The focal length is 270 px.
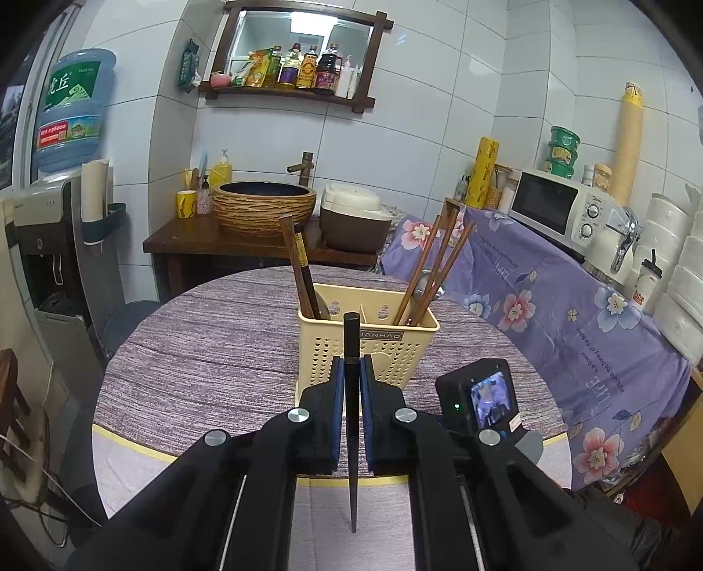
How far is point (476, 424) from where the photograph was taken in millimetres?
180

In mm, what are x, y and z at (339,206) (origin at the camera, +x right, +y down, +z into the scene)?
(-37, -258, 756)

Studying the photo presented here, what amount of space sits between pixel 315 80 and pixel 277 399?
3.614 ft

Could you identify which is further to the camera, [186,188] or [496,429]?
[186,188]

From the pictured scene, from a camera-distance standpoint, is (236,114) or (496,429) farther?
(236,114)

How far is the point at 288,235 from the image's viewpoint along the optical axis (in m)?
0.227

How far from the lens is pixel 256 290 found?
0.540 m

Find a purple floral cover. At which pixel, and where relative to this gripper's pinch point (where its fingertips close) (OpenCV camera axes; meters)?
(571,316), offset (0.643, 0.029, 0.464)

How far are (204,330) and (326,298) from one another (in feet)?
0.794

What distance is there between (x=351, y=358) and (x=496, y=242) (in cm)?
104.4

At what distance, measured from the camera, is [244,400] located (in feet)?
1.012

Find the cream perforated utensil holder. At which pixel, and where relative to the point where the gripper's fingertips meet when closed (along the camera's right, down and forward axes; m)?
(396, 352), offset (0.045, 0.024, 0.139)

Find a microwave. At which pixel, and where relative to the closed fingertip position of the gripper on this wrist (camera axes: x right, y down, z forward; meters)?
[558,207], offset (0.760, -0.358, 0.607)

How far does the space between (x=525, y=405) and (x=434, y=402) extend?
0.593ft

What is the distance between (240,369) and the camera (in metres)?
0.353

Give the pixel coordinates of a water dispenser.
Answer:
(53, 229)

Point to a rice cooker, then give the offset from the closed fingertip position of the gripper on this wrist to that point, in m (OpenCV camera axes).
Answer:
[352,220], offset (0.000, -0.252, 0.635)

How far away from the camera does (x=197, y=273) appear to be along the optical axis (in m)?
0.926

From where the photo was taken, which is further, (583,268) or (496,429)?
(583,268)

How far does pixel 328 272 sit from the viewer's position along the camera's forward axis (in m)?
0.679

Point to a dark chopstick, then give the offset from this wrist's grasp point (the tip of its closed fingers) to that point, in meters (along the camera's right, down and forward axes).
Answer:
(352,338), offset (0.000, -0.016, -0.016)

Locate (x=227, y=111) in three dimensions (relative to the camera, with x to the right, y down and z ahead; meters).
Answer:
(-0.534, -0.789, 0.869)

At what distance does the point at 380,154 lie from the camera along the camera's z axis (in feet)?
3.702
